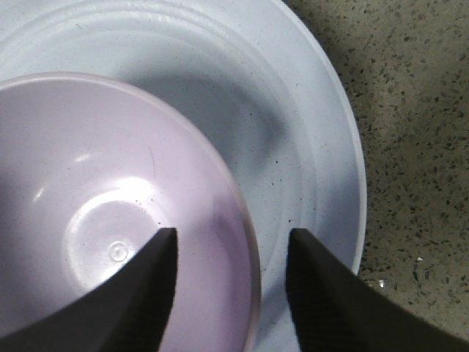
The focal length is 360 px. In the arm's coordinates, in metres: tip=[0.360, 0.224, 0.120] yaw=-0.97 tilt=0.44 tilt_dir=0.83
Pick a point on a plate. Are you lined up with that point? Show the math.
Plate: pixel (238, 65)
Where the gripper would land: (234, 254)
Error right in the picture ≈ -0.004 m
Error up in the picture ≈ 0.079 m
Picture right, in the arm's axes = (cos(yaw), sin(yaw)) = (cos(-0.97), sin(-0.97)) = (0.565, -0.825)
Picture up, in the arm's axes = (-sin(yaw), cos(yaw)) = (0.825, 0.565)
Move = error right × picture right + error up × picture up = -0.004 × (0.565, -0.825) + 0.079 × (0.825, 0.565) = (0.063, 0.048) m
New position = tip + move = (0.360, 0.224) + (0.063, 0.048) = (0.423, 0.272) m
Distance to move = √(0.063² + 0.048²) = 0.079 m
Lined up (within 0.02 m)? 0.079 ≥ 0.02, so no
